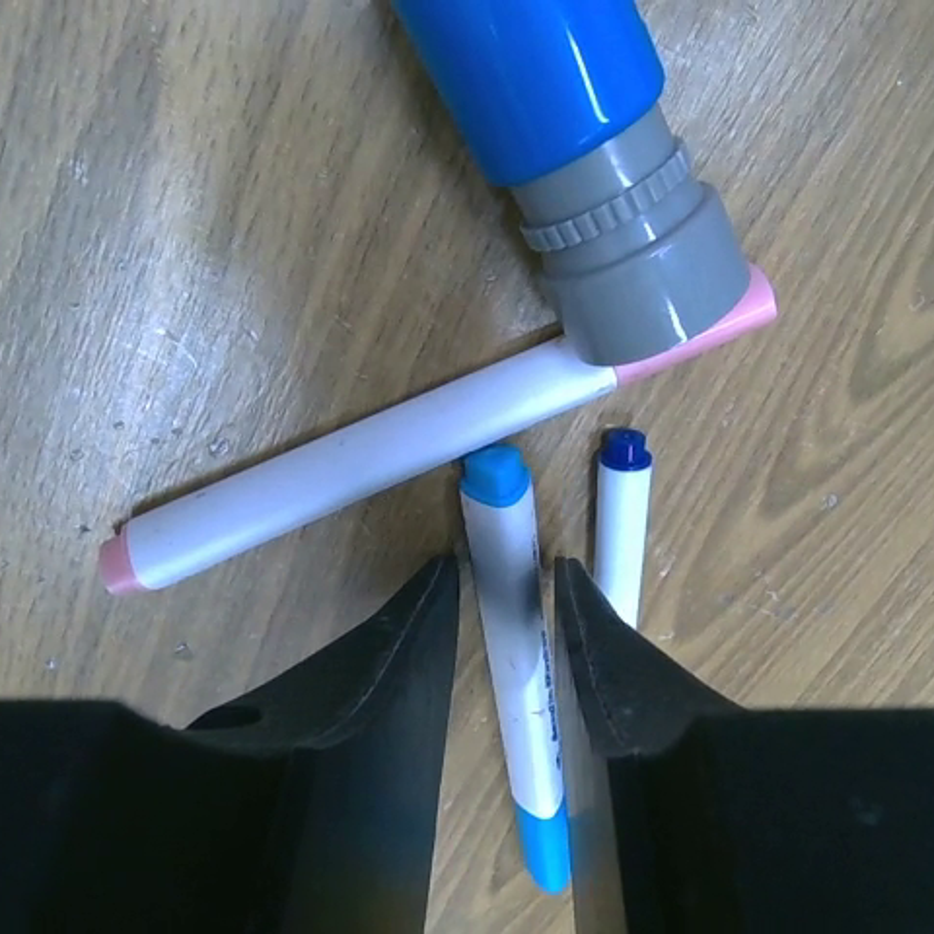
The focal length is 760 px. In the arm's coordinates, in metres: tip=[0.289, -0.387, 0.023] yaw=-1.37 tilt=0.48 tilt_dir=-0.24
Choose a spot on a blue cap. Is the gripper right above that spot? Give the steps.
Blue cap: pixel (495, 471)
Spot straight below the gripper: (503, 572)
Offset right in the picture ≈ -0.002 m
Offset up in the picture ≈ 0.025 m
Picture right, in the arm's axes = (cos(yaw), sin(yaw)) = (cos(-1.37), sin(-1.37)) = (0.199, -0.980)
Picture up, in the arm's axes = (-sin(yaw), cos(yaw)) = (0.980, 0.199)
Move = offset right × picture right + offset up × picture up = -0.002 × (0.199, -0.980) + 0.025 × (0.980, 0.199) = (0.024, 0.007) m
Goal = tip + move = (0.289, -0.387) + (0.024, 0.007) = (0.313, -0.380) m
Distance to move = √(0.024² + 0.007²) = 0.025 m
Lined up (within 0.02 m)? 0.025 ≥ 0.02, so no
